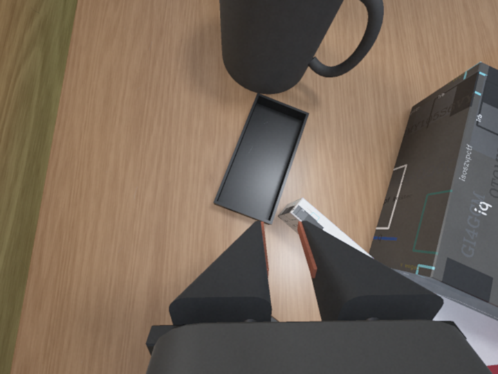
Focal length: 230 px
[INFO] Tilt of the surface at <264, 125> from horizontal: 0°
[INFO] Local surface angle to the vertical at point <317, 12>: 1°
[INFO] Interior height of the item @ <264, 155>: 0.014 m
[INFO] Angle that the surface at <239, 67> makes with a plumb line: 1°
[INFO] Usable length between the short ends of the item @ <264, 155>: 0.112 m
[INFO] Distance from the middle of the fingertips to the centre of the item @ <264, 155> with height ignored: 0.067 m
